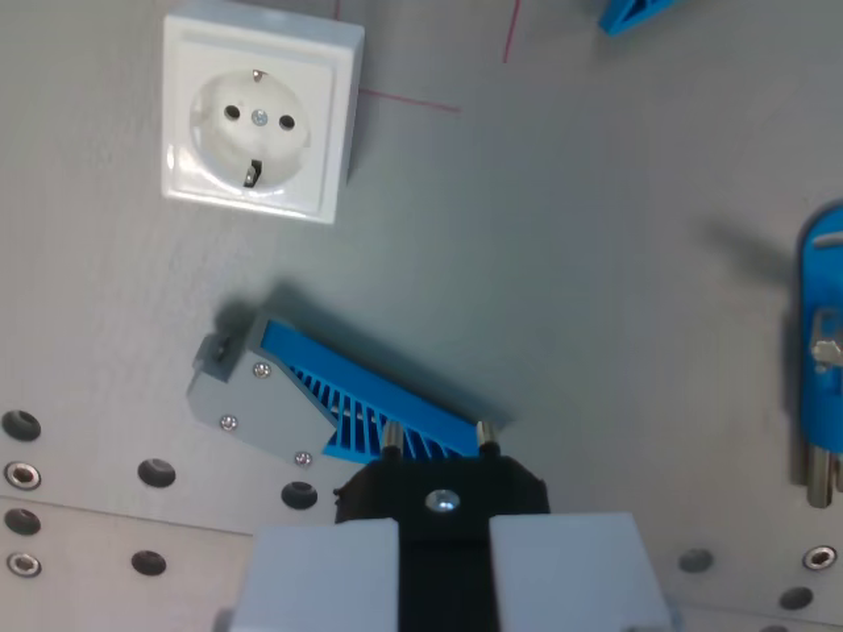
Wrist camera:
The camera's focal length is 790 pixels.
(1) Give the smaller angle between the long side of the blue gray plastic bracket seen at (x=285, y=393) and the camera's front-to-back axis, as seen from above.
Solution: 59 degrees
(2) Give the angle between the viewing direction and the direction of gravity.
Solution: 28 degrees
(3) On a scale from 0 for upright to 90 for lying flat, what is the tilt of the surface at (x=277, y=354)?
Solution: 1 degree
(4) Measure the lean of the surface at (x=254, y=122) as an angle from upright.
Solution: 82 degrees
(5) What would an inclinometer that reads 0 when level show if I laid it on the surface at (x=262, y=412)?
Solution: 1 degree
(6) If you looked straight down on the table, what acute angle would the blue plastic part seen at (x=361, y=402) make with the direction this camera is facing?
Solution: 56 degrees
